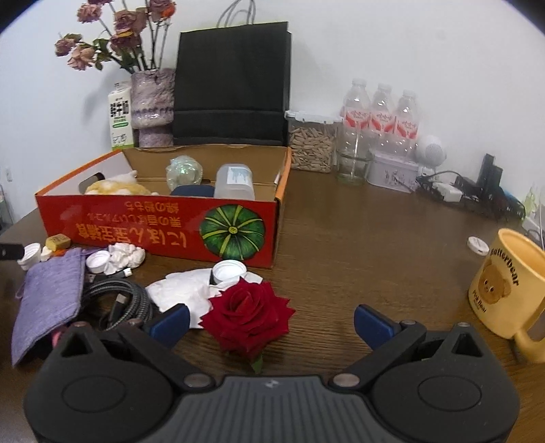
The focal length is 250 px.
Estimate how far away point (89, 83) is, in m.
0.559
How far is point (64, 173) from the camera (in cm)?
77.0
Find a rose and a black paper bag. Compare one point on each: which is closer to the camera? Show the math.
Rose: pixel (247, 317), depth ≈ 15.2 cm
Black paper bag: pixel (231, 90), depth ≈ 45.6 cm
Depths: 15.2 < 45.6
Answer: rose
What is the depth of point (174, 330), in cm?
11.1
